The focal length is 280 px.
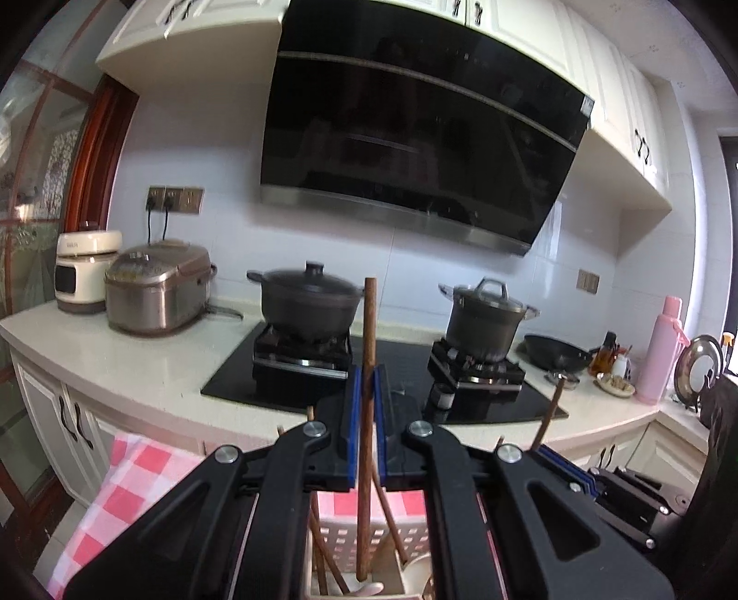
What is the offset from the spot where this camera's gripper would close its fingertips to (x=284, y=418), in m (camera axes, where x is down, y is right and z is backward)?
(0.149, -0.134, -0.289)

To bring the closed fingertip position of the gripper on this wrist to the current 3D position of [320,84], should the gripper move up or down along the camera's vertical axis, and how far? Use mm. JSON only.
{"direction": "up", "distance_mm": 583}

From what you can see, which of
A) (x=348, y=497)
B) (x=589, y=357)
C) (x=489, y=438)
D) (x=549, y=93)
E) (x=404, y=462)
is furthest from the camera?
(x=589, y=357)

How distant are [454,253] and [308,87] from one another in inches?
28.11

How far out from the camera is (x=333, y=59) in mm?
505

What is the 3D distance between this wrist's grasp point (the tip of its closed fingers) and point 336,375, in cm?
47.7

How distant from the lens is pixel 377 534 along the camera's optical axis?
0.657 feet

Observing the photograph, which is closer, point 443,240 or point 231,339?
point 231,339

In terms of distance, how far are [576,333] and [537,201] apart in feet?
2.493

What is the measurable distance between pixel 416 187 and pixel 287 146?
14.83 inches

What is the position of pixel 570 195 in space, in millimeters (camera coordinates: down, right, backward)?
(-488, 908, -971)

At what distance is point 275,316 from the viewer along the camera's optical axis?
590 mm

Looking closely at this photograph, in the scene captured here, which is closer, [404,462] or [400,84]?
[404,462]

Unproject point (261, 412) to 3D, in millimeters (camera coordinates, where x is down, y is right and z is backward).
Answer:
(176, -172, -416)

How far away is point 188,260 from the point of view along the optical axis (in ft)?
2.020

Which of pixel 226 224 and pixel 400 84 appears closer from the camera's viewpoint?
pixel 400 84

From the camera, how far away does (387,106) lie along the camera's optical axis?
1.959ft

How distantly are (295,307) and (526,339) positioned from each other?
856mm

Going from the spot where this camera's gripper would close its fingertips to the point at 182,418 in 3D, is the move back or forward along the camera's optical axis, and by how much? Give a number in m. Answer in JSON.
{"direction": "forward", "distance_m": 0.213}

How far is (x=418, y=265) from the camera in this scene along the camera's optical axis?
0.960 meters

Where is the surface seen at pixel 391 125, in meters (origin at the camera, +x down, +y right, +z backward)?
(-0.462, 0.060, -0.635)

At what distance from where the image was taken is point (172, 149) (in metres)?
0.757

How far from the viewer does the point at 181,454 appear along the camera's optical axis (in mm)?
362

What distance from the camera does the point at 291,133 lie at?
2.093 feet

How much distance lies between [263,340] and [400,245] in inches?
22.10

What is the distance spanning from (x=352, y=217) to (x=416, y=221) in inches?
8.37

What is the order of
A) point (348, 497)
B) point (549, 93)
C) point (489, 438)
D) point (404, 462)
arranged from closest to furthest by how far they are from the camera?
point (404, 462) → point (348, 497) → point (489, 438) → point (549, 93)
